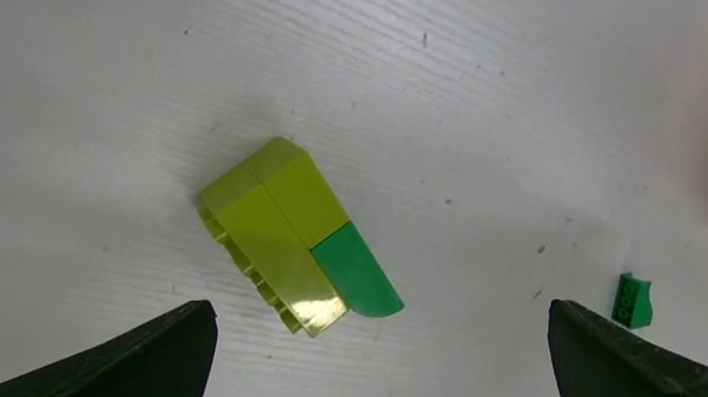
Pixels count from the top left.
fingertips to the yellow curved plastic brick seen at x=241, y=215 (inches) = 2.7
